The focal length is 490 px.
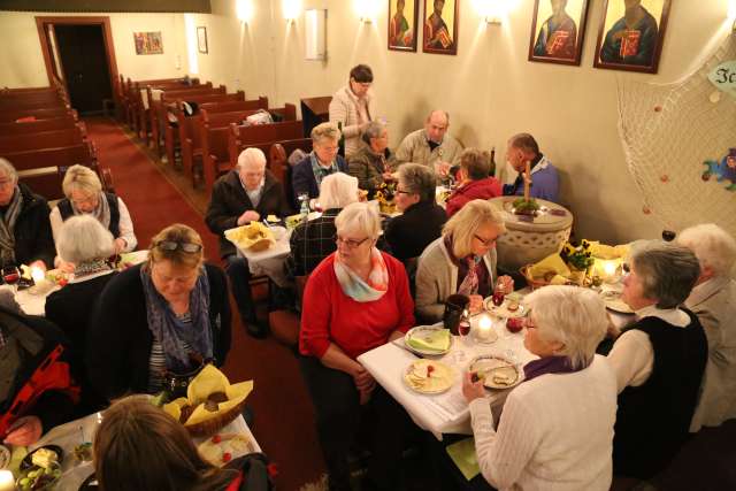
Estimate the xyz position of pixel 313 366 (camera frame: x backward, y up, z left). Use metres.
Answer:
(-2.51, -0.62, 0.28)

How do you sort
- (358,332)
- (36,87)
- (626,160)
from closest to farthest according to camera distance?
(358,332) < (626,160) < (36,87)

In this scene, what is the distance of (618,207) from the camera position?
394cm

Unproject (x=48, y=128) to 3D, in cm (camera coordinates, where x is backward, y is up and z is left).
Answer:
(-641, 153, 416)

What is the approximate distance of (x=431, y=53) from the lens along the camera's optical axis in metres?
5.46

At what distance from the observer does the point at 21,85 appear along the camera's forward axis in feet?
37.7

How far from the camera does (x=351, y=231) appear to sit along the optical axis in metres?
2.36

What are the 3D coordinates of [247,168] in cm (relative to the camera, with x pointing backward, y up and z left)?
(-381, 60, 93)

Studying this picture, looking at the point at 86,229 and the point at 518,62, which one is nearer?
the point at 86,229

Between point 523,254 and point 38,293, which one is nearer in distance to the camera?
point 38,293

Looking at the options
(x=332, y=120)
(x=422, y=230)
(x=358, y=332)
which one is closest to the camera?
(x=358, y=332)

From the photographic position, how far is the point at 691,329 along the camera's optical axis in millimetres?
1946

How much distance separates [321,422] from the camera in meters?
2.40

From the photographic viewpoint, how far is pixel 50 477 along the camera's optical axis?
161 cm

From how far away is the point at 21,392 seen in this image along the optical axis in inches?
70.7

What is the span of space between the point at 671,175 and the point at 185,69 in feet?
41.8

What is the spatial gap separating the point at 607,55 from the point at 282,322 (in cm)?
313

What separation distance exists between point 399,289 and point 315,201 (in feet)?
5.25

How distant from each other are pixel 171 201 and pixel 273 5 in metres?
4.10

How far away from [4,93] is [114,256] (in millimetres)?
8798

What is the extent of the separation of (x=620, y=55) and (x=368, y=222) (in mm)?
2626

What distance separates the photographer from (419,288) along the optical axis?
2738 mm

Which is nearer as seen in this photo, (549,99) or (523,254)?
(523,254)
